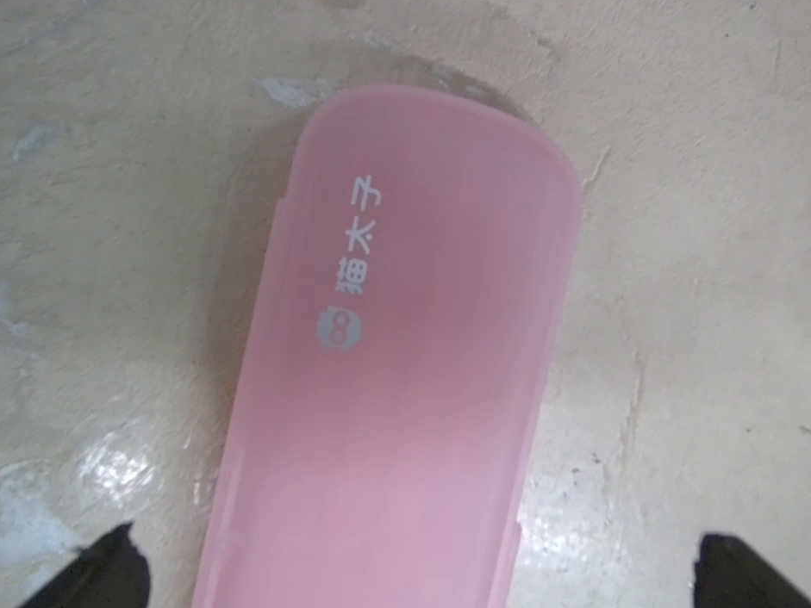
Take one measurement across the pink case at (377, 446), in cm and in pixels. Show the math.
Real span: about 7.2 cm
Edge pixels: (232, 415), (522, 477)
Apparent span = sqrt((522 - 232)^2 + (477 - 415)^2) = 297 px
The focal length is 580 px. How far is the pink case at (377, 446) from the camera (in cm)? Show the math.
Distance = focal length * real span / apparent span = 580 * 7.2 / 297 = 14.1 cm
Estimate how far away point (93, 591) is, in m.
0.078
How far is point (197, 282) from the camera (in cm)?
14.7
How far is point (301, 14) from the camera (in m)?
0.148
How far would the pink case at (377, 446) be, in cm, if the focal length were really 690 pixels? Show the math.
Distance = focal length * real span / apparent span = 690 * 7.2 / 297 = 16.7 cm
